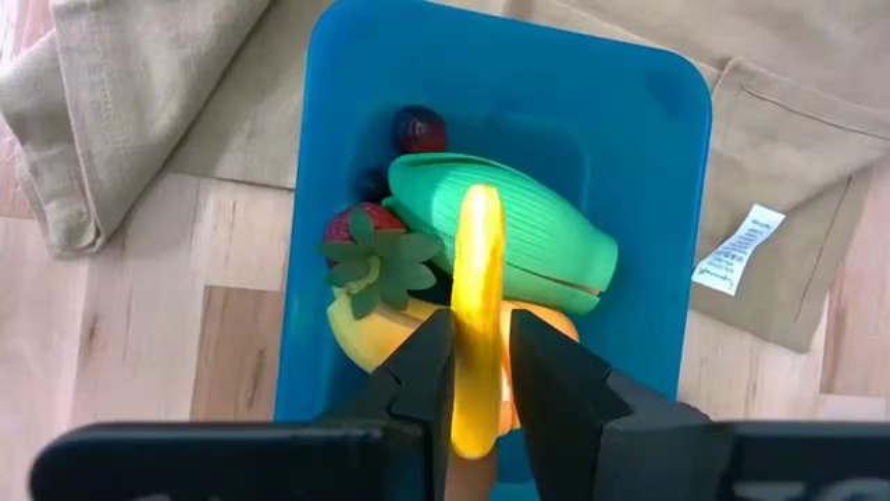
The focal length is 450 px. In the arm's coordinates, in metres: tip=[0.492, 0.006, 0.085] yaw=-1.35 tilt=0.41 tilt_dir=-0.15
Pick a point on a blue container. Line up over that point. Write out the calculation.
Blue container: pixel (581, 109)
Where the gripper would land: (489, 333)
Error right in the image ~ 0.049 m
Error up in the image ~ 0.075 m
Image right, in the arm's axes = (cos(yaw), sin(yaw)) = (cos(-1.35), sin(-1.35)) = (0.219, -0.976)
Image up, in the arm's axes = (-sin(yaw), cos(yaw)) = (0.976, 0.219)
Move = error right * image right + error up * image up = 0.049 * (0.219, -0.976) + 0.075 * (0.976, 0.219) = (0.084, -0.031) m
New position = tip + move = (0.492, 0.006) + (0.084, -0.031) = (0.576, -0.025) m
Length of the move = sqrt(0.084**2 + (-0.031)**2) = 0.090 m
Lined up before moving (within 0.02 m)? 0.090 >= 0.02, so no
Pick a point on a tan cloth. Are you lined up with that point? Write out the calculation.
Tan cloth: pixel (159, 84)
Where the gripper would land: (489, 333)
Error right in the image ~ -0.108 m
Error up in the image ~ 0.085 m
Image right, in the arm's axes = (cos(yaw), sin(yaw)) = (cos(-1.35), sin(-1.35)) = (0.219, -0.976)
Image up, in the arm's axes = (-sin(yaw), cos(yaw)) = (0.976, 0.219)
Move = error right * image right + error up * image up = -0.108 * (0.219, -0.976) + 0.085 * (0.976, 0.219) = (0.059, 0.124) m
New position = tip + move = (0.492, 0.006) + (0.059, 0.124) = (0.551, 0.130) m
Length of the move = sqrt(0.059**2 + 0.124**2) = 0.137 m
Lined up (within 0.02 m)? 0.137 >= 0.02, so no
